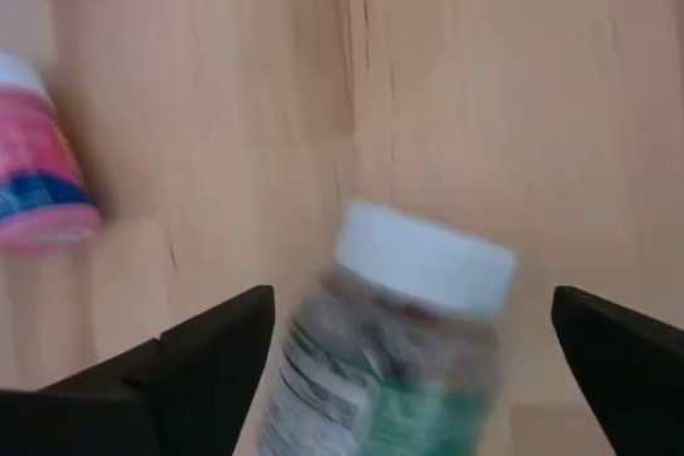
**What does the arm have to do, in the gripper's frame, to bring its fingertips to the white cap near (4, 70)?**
Left by 16.3 cm, up by 5.8 cm and forward by 8.1 cm.

